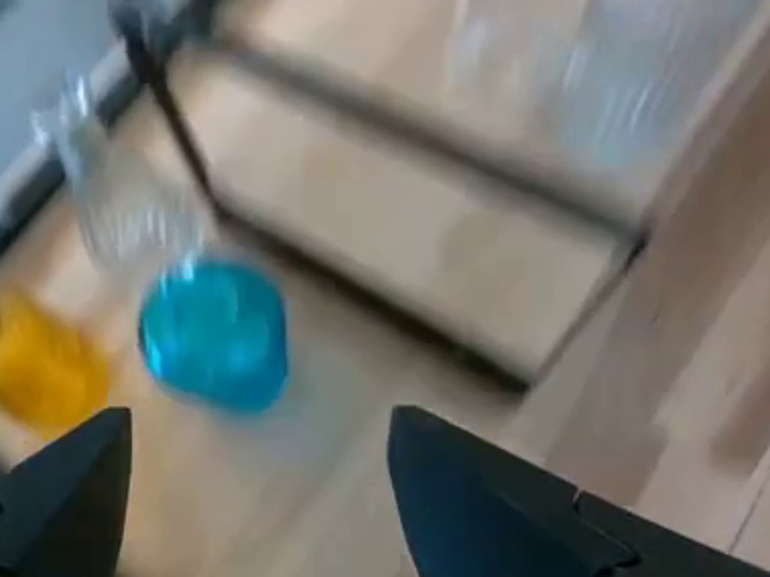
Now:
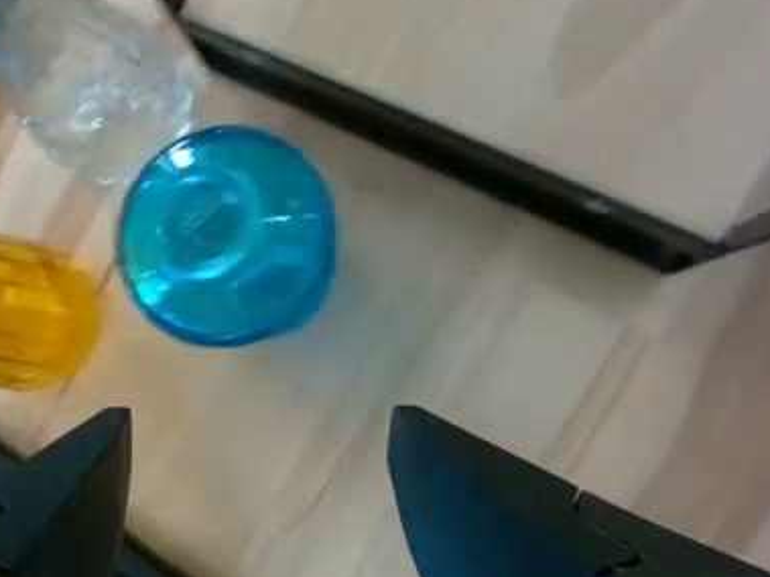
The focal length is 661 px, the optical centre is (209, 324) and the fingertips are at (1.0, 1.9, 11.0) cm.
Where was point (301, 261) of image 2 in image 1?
[260, 350]
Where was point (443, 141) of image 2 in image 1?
[374, 289]
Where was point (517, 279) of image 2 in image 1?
[415, 394]
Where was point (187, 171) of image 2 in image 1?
[194, 282]
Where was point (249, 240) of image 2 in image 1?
[229, 333]
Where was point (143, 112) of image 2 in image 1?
[168, 244]
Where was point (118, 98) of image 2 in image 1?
[153, 230]
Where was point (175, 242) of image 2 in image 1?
[179, 326]
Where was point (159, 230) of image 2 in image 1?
[170, 316]
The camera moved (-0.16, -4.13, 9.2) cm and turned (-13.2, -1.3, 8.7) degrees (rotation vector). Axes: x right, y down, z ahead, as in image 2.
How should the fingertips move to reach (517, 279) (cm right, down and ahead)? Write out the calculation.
Match in image 1: (415, 394)
Lens distortion: small
Without the rotation = (415, 394) rotated by (13.2, 1.3, -8.7) degrees = (430, 208)
Parallax in x = 430 − 517 = -87 px
Pixels from centre = 430 − 209 = 221 px
Depth = (focal length × move right − pixels from centre × move ahead) ÷ parallax = (661 × (-0.16) − 221 × 9.2) ÷ (-87) = (-105.76 − 2033.2) ÷ (-87) = -2138.96 ÷ (-87) = 24.6 cm
Right of the camera = (x − centre x) × depth ÷ focal length = (517 − 209) × 24.6 ÷ 661 = 11.5 cm
Down from the camera = (y − centre y) × depth ÷ focal length = (279 − 324) × 24.6 ÷ 661 = -1.7 cm
From the fingertips = (right, down, depth) − fingertips = (11.5, -1.7, 24.6) − (1.0, 1.9, 11.0) = (10.5, -3.6, 13.6) cm
Would closing now pinch that exact spot? no
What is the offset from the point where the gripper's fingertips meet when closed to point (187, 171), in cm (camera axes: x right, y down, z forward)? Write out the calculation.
Match in image 1: (194, 282)
Lens distortion: small
Without the rotation = (194, 282) rotated by (13.2, 1.3, -8.7) degrees = (190, 126)
Parallax in y = 126 − 171 = -45 px
Pixels from centre = 126 − 324 = -198 px
Depth = (focal length × move down − pixels from centre × move ahead) ÷ parallax = (661 × (-4.13) − (-198) × 9.2) ÷ (-45) = (-2729.93 − (-1821.6)) ÷ (-45) = -908.33 ÷ (-45) = 20.2 cm
Right of the camera = (x − centre x) × depth ÷ focal length = (187 − 209) × 20.2 ÷ 661 = -0.7 cm
Down from the camera = (y − centre y) × depth ÷ focal length = (171 − 324) × 20.2 ÷ 661 = -4.7 cm
From the fingertips = (right, down, depth) − fingertips = (-0.7, -4.7, 20.2) − (1.0, 1.9, 11.0) = (-1.7, -6.6, 9.2) cm
Would closing now pinch that exact spot? no
